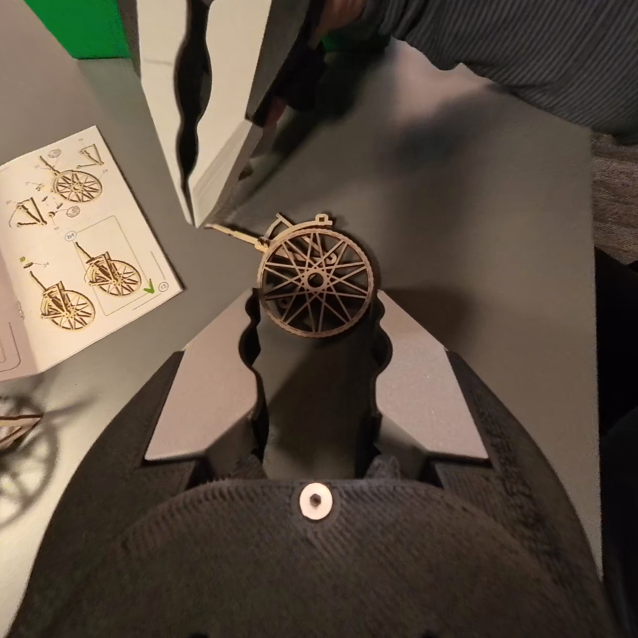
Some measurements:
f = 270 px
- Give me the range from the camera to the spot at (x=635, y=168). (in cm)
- 99.6 cm
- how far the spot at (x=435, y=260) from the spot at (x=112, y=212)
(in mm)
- 211 mm
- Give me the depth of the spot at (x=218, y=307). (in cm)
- 15.6 cm
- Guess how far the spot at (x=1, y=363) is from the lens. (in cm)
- 14.1 cm
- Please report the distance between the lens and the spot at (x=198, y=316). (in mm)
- 155 mm
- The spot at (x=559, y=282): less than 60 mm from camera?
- No
